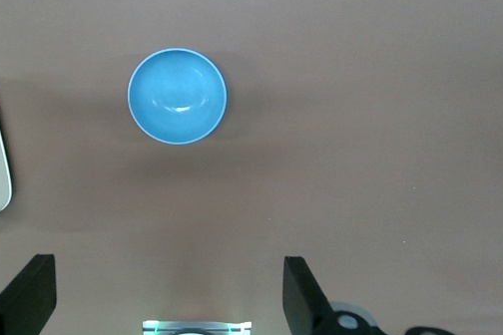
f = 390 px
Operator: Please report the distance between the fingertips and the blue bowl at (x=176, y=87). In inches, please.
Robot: Measured from the fingertips, the blue bowl at (x=176, y=87) is 16.2 in away.
